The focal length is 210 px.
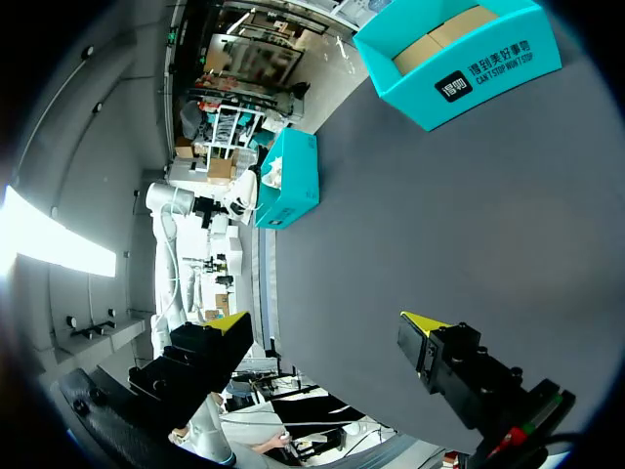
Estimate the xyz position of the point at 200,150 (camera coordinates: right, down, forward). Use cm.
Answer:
(-294.1, -209.8, 382.2)

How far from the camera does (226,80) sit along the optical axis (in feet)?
7.556

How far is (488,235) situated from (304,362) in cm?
78.1

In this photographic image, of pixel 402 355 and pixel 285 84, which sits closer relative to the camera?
pixel 402 355

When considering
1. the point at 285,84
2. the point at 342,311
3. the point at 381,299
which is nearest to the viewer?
the point at 381,299

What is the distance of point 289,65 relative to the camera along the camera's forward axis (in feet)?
11.136

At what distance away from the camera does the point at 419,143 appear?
1.162 feet

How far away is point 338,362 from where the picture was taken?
543 millimetres

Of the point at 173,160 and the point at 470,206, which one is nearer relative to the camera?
the point at 470,206

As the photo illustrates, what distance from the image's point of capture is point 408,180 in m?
0.382

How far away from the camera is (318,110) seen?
248.8 cm

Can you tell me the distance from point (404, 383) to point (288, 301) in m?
0.639

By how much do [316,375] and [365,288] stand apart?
0.441 meters

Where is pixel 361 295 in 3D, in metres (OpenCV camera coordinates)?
(0.087, 0.134, 0.484)

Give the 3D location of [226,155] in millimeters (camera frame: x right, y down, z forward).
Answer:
(-2258, -1909, 3954)

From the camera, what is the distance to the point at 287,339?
0.886 meters

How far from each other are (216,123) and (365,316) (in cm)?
384.0

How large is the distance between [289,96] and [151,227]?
4.178 m

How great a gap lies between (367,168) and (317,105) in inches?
107.91

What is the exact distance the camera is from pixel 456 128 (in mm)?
278

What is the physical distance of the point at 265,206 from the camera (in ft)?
3.149

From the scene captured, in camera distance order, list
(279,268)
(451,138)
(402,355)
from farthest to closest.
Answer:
(279,268) → (402,355) → (451,138)

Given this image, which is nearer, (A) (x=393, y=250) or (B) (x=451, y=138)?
(B) (x=451, y=138)
